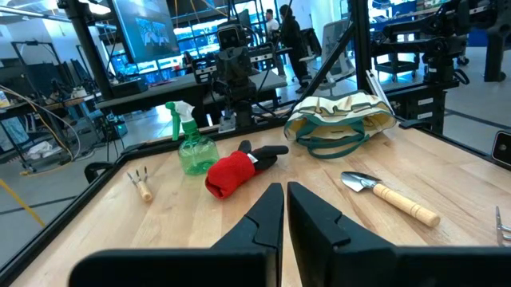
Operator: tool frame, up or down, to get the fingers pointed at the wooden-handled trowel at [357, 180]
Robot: Down.
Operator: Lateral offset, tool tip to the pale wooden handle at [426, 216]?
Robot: Right 18.6 centimeters.
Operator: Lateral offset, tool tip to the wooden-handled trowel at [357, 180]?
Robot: Right 14.8 centimeters.
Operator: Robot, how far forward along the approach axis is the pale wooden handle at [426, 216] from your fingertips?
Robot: 15.6 centimeters.
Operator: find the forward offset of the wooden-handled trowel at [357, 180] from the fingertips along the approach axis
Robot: 27.2 centimeters.
